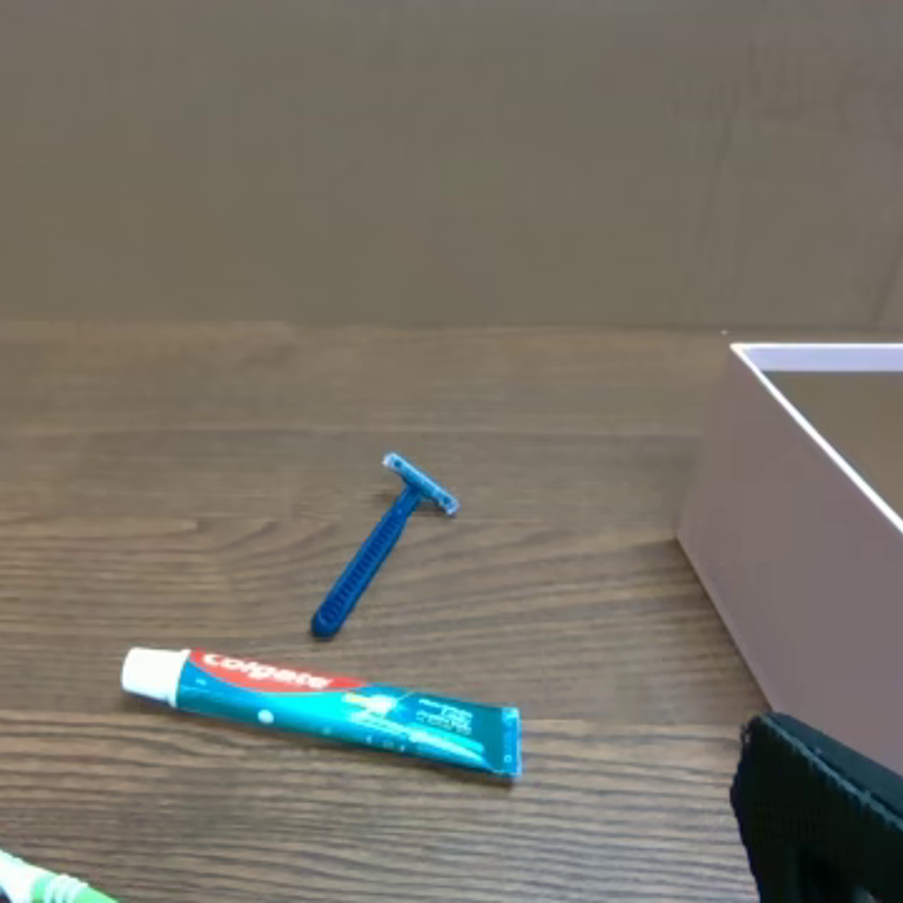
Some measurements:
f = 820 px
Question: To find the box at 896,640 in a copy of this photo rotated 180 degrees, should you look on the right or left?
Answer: left

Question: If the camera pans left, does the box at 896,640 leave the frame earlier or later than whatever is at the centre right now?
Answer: earlier

